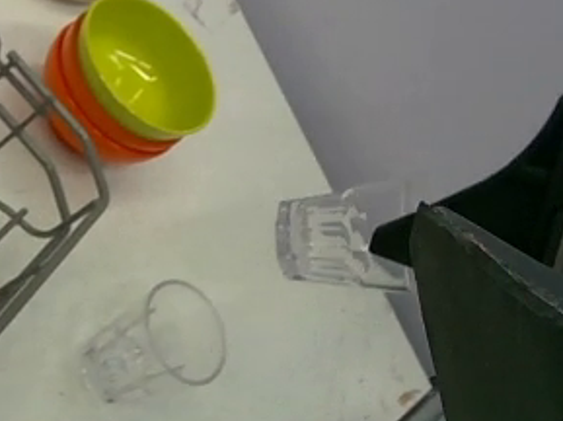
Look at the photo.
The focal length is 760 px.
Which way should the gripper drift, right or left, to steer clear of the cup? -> right
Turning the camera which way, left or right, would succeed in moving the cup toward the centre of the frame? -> left
